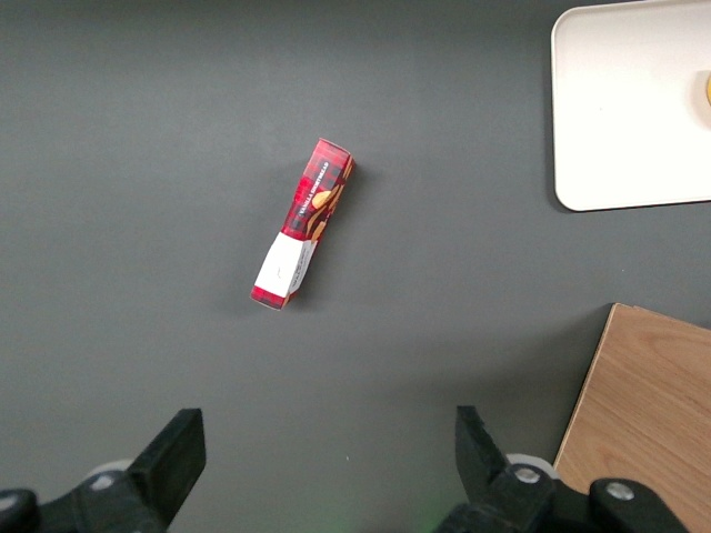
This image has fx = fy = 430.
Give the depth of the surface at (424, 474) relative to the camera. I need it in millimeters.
654 millimeters
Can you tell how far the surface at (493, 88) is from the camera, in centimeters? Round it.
59 centimeters
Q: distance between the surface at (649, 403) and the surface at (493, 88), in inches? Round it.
17 inches
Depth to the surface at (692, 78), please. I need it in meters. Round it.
0.58 meters
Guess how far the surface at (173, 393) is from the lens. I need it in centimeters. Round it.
65 centimeters
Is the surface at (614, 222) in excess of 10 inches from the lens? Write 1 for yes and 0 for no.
1
